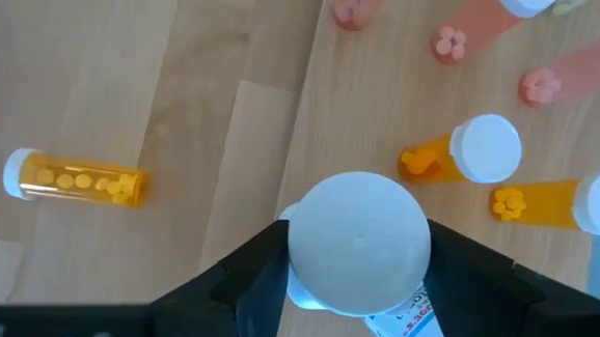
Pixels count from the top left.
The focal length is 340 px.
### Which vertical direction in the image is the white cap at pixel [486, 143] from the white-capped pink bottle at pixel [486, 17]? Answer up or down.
Down

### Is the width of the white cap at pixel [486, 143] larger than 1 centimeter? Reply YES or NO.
YES

